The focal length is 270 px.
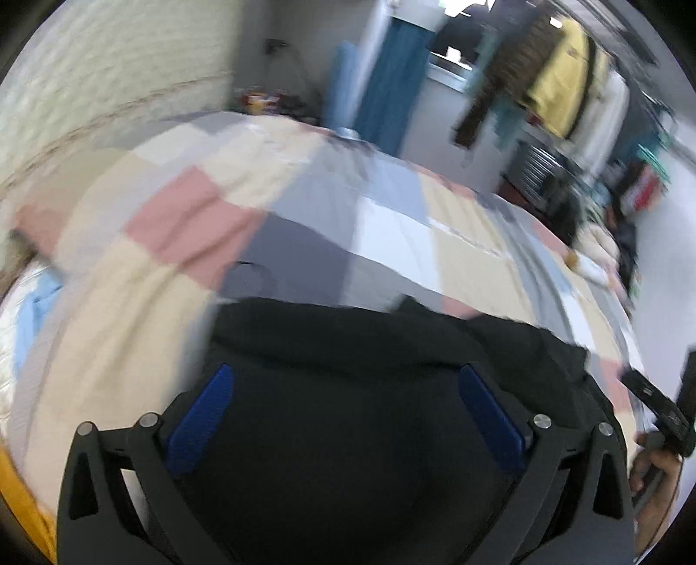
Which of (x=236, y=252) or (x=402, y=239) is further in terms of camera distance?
(x=402, y=239)

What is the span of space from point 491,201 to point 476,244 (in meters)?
0.334

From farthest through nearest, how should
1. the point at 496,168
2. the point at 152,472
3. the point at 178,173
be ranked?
1. the point at 496,168
2. the point at 178,173
3. the point at 152,472

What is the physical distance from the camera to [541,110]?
2.579 ft

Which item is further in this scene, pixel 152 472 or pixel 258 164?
pixel 258 164

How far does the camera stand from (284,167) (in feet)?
1.719

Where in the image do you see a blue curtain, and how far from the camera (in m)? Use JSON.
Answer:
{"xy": [392, 87], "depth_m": 1.529}

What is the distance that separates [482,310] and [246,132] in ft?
1.978

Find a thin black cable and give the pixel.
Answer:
[243, 262]

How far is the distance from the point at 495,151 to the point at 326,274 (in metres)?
2.267

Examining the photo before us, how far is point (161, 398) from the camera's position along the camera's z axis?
201mm

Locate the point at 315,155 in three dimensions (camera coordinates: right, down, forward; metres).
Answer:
(-0.072, -0.323, 0.604)

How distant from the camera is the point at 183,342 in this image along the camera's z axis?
24.9 cm

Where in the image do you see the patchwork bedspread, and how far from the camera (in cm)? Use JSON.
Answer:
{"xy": [305, 244], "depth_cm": 41.2}

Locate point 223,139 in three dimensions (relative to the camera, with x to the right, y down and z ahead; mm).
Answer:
(-245, -297, 442)

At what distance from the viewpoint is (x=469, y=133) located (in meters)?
1.124

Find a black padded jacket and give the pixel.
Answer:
(370,361)

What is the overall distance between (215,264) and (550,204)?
2.135m

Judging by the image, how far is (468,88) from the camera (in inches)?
42.81

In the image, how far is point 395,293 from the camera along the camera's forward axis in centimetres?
41.1

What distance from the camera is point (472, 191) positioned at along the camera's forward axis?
2.560 ft
